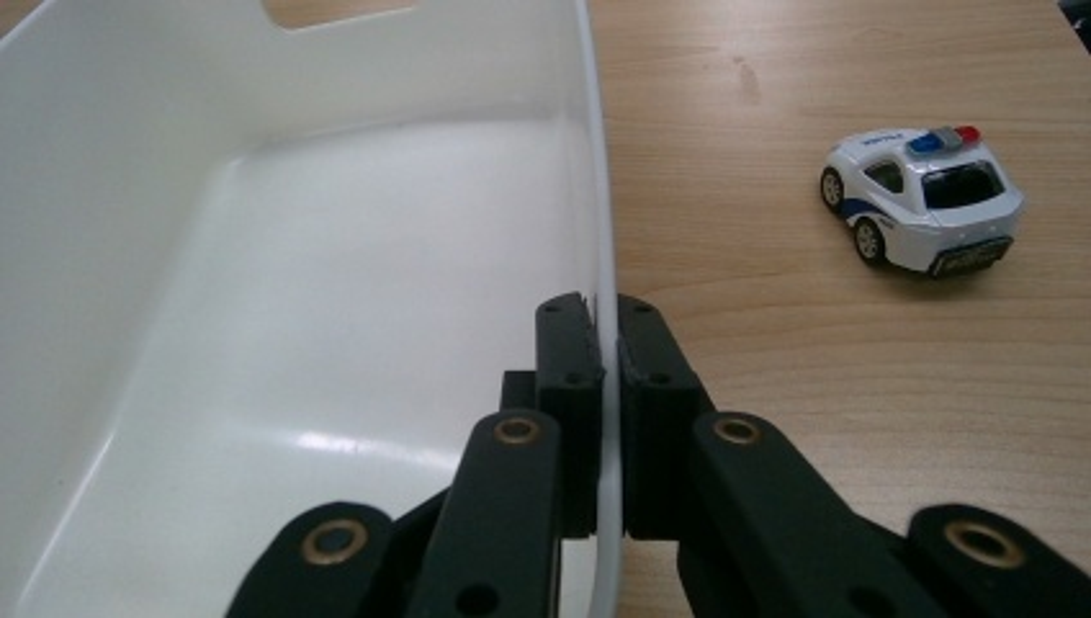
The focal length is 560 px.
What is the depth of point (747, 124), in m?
0.246
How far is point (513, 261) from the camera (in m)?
0.218
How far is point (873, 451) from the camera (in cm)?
15.9
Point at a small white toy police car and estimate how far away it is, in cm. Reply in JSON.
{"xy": [925, 199], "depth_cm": 17.0}
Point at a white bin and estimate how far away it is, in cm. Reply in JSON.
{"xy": [304, 204], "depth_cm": 26.2}
